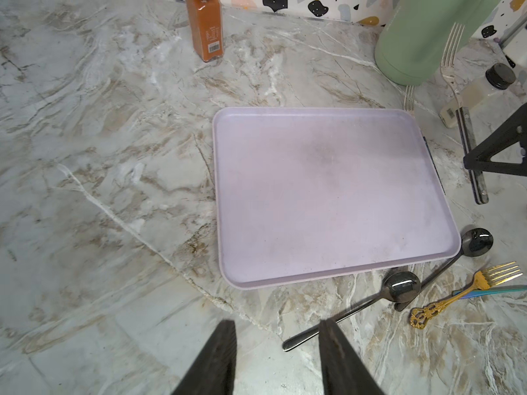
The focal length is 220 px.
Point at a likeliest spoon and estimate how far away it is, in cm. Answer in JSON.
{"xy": [401, 285], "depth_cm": 30.2}
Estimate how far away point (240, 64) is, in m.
0.401
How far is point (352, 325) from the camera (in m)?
0.294
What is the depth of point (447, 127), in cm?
44.7
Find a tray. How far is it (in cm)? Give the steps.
Location: (333, 204)
Opposite edges: (332, 108), (341, 275)
Size in the image = sqrt((341 - 332)^2 + (275 - 108)^2) = 167 px
Actual size: about 26.9 cm
Depth = focal length * actual size / size in the image = 220 * 26.9 / 167 = 35.4 cm
